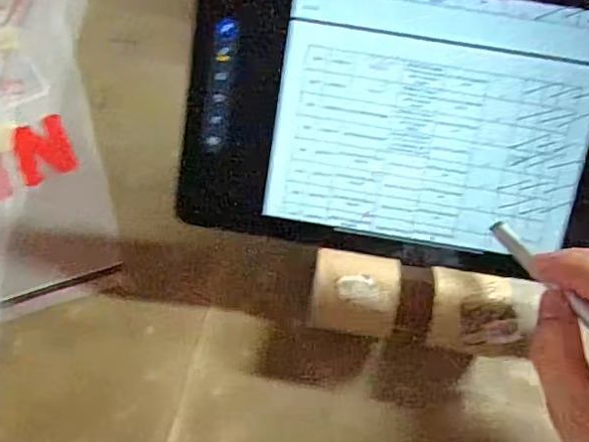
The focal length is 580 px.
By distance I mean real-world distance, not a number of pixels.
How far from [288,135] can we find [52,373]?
0.596ft

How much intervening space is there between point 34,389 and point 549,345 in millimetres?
259

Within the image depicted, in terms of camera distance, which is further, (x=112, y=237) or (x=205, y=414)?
(x=112, y=237)

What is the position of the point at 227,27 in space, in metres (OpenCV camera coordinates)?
(-0.033, -0.096, 0.287)

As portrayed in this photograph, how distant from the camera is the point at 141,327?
32.5 cm

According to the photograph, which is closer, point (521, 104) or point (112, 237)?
point (521, 104)

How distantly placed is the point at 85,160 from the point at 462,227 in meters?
0.242

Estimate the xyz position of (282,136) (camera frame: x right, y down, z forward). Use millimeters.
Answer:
(-6, -44, 300)

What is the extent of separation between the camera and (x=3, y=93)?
0.410 metres

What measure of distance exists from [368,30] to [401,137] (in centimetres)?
5.5

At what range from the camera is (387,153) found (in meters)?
0.298

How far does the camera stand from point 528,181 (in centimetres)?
29.6

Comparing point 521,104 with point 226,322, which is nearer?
point 521,104

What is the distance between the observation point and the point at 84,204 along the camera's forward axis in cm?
36.7

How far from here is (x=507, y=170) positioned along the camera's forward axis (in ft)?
0.973

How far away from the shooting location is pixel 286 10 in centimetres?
28.5

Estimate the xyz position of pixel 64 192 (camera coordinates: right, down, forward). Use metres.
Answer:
(-0.147, -0.018, 0.371)

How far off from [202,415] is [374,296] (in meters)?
0.109

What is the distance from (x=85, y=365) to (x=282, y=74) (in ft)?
0.618

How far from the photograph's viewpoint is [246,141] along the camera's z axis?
0.992 ft

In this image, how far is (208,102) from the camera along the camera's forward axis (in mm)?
296
